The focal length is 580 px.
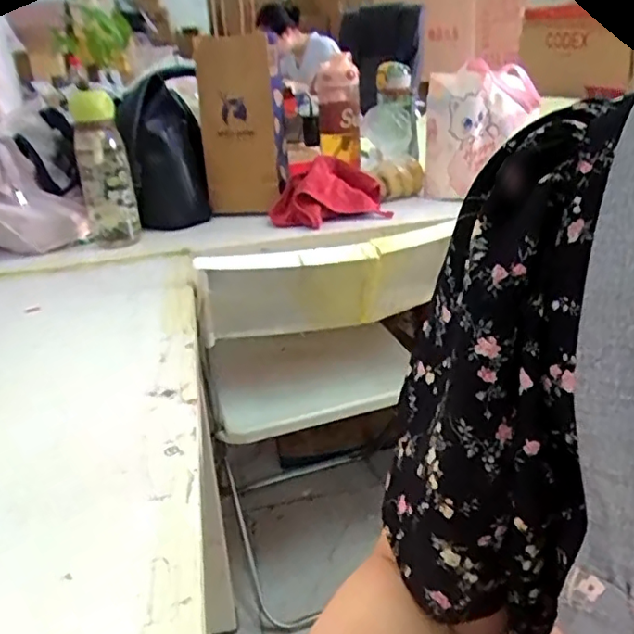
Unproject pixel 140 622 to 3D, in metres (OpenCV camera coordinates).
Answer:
(-0.090, 0.157, 0.299)

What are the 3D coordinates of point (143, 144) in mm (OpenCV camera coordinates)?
(-270, -268, 906)

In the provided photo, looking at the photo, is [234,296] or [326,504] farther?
[326,504]

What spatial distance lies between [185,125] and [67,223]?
0.256 meters

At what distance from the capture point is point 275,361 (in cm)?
119.1

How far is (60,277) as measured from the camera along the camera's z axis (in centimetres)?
82.7

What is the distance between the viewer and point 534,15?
1.493 m

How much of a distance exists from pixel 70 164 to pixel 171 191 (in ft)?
0.746

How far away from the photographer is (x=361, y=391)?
3.491ft

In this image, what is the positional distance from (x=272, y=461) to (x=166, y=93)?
98.0 cm

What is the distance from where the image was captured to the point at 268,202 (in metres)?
1.004

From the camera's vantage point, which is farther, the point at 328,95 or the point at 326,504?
the point at 326,504

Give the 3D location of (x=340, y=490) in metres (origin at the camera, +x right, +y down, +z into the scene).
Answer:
(0.059, 0.433, 1.453)

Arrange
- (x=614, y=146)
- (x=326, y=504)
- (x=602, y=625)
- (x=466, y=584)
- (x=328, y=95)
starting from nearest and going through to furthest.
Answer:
(x=602, y=625)
(x=614, y=146)
(x=466, y=584)
(x=328, y=95)
(x=326, y=504)

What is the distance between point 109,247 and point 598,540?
2.711 feet

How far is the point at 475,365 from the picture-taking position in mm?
238

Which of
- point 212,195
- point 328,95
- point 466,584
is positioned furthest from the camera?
point 328,95

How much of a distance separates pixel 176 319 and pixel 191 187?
0.440m

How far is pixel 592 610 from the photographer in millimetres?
209

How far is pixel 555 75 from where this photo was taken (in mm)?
1434

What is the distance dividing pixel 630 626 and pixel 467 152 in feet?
2.881

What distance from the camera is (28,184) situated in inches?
36.11

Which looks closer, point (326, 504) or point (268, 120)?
point (268, 120)
